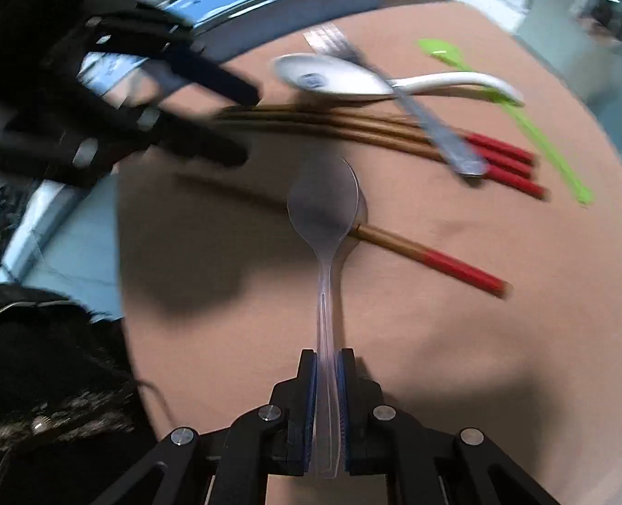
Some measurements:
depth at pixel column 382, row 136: 0.152 meters
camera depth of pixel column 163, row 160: 0.195 meters
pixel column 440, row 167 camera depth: 0.142 meters
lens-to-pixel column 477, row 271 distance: 0.120 meters
